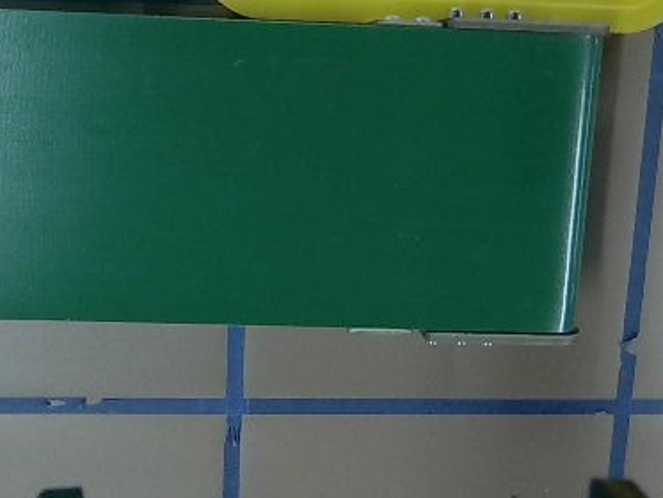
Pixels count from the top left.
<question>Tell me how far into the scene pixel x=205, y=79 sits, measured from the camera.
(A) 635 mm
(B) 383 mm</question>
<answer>B</answer>
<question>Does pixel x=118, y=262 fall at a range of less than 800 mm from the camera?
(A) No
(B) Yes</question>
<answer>B</answer>
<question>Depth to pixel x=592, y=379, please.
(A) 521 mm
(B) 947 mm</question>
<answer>A</answer>
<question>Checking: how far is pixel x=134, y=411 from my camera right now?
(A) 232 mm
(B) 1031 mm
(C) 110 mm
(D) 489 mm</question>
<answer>D</answer>
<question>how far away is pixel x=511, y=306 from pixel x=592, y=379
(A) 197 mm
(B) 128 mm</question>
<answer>B</answer>
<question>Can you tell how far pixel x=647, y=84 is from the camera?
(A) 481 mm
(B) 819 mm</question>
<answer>A</answer>
